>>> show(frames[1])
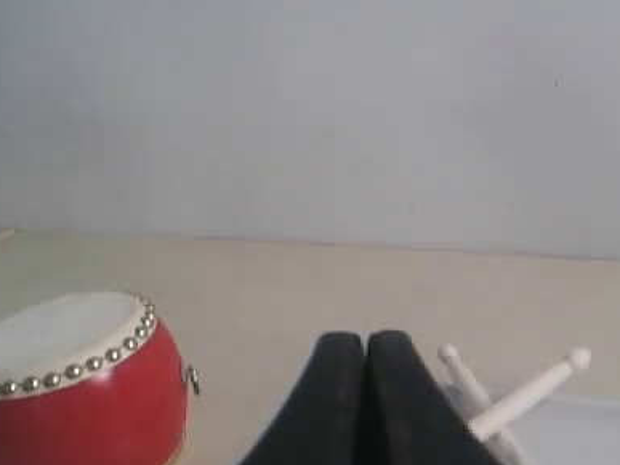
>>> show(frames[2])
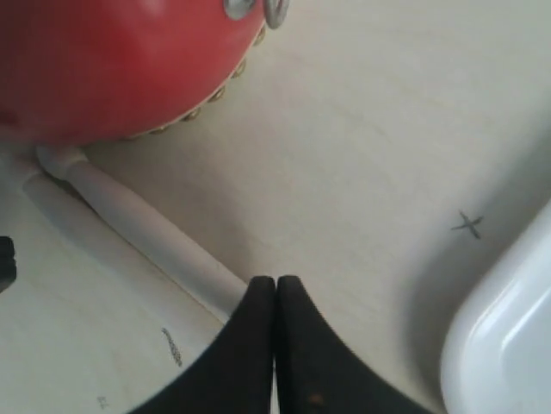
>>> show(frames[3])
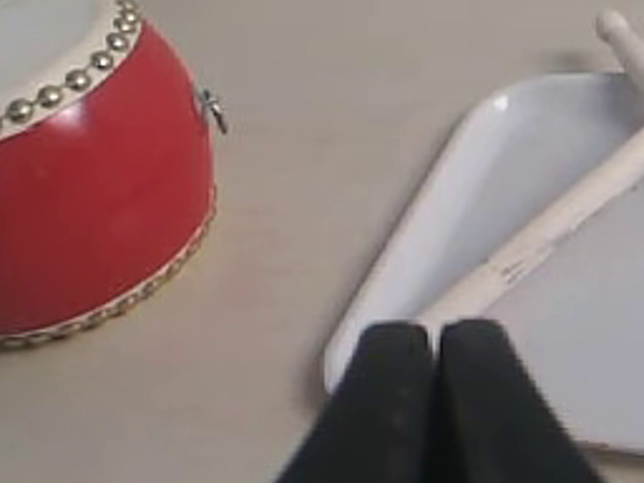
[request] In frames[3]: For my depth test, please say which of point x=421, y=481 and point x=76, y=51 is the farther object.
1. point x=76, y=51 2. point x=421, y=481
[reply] 1. point x=76, y=51
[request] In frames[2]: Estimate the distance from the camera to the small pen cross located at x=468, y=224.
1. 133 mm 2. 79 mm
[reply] 1. 133 mm
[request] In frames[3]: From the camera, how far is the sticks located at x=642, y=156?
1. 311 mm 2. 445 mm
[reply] 2. 445 mm
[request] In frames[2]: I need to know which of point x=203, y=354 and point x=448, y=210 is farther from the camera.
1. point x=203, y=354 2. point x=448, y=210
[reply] 2. point x=448, y=210
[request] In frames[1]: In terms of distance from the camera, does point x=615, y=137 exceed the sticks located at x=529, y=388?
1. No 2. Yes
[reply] 2. Yes
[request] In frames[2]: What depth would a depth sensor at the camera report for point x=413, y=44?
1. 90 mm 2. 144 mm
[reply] 2. 144 mm
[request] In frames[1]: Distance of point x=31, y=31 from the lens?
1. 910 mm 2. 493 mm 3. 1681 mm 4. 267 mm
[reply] 1. 910 mm
